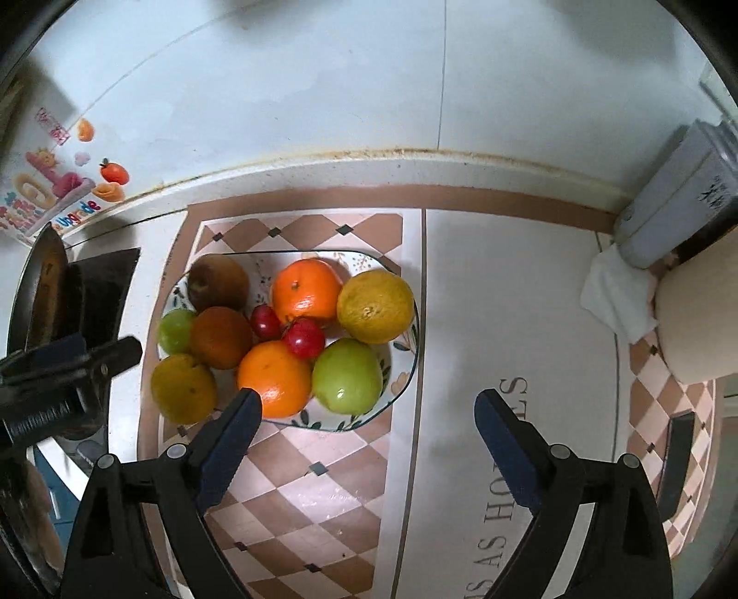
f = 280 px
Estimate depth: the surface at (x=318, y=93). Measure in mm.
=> 197 mm.
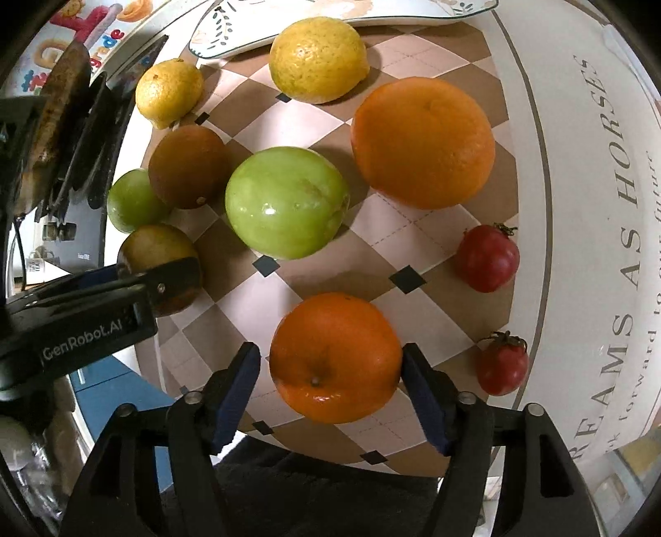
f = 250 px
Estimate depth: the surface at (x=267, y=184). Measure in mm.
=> 82 mm.
